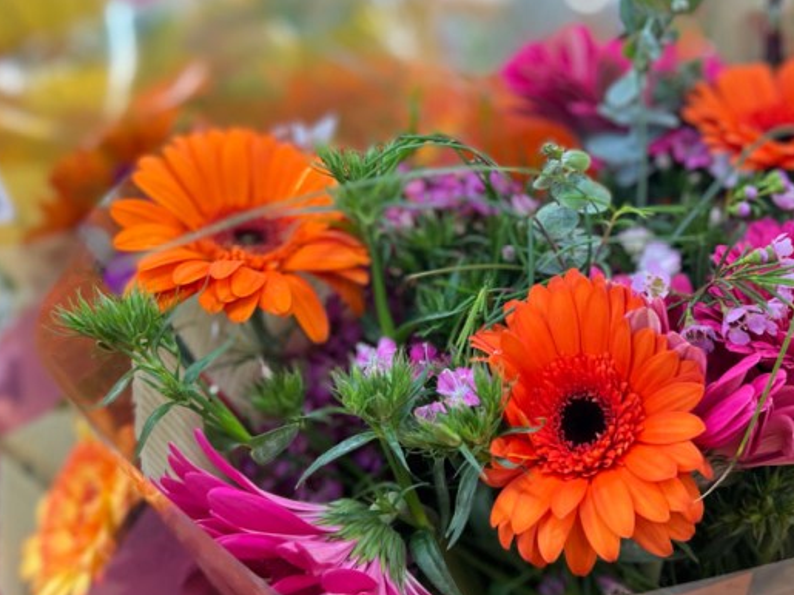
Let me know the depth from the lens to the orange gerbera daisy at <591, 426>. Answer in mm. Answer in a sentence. The orange gerbera daisy at <591, 426> sits about 352 mm away.
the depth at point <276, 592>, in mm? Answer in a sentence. It's roughly 350 mm from the lens.
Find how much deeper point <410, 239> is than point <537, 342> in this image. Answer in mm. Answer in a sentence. Point <410, 239> is farther by 87 mm.
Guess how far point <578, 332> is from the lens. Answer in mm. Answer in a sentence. I'd say 352 mm.
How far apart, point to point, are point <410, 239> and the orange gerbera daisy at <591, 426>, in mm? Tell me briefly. Roughly 123 mm in a straight line.
